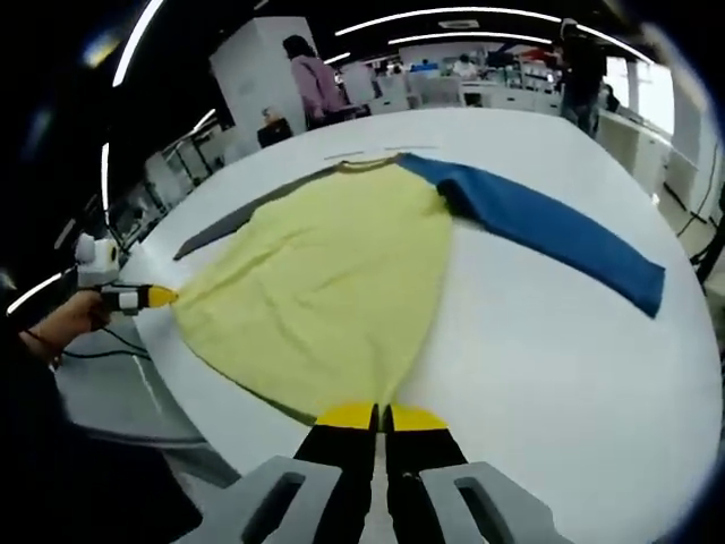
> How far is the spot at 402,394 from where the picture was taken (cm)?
13.3 cm
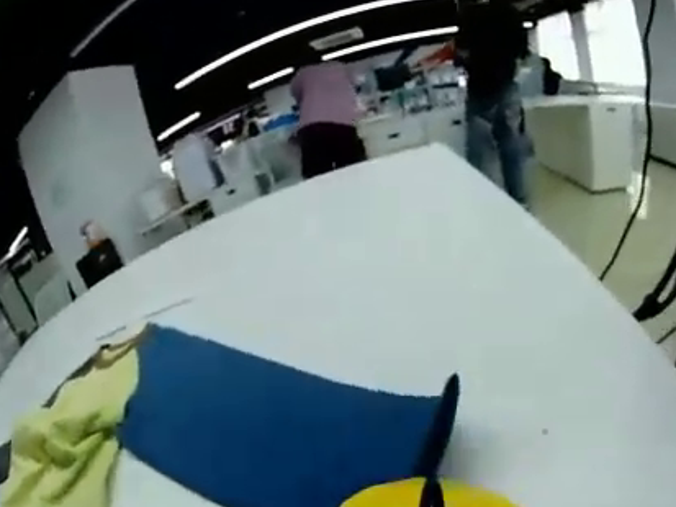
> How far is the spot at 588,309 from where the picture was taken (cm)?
17.8 cm
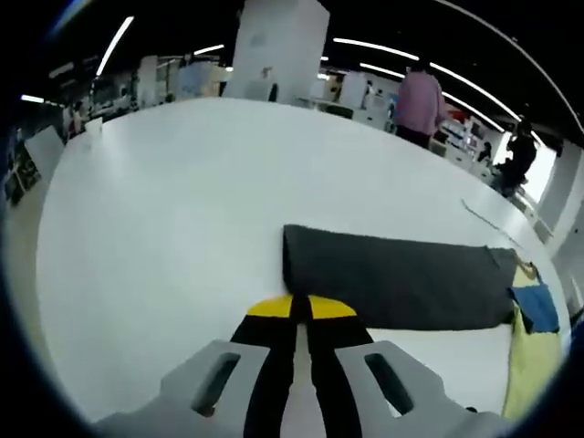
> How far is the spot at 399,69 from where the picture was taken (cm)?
419.5 cm
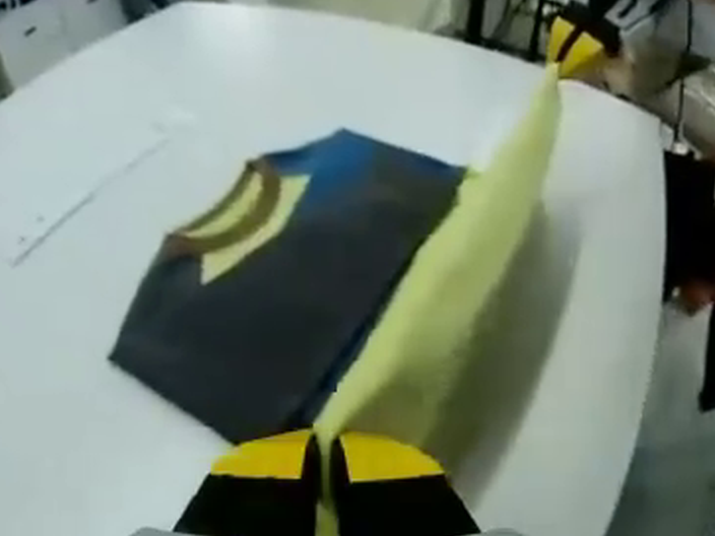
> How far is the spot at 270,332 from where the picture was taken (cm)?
29.1 cm
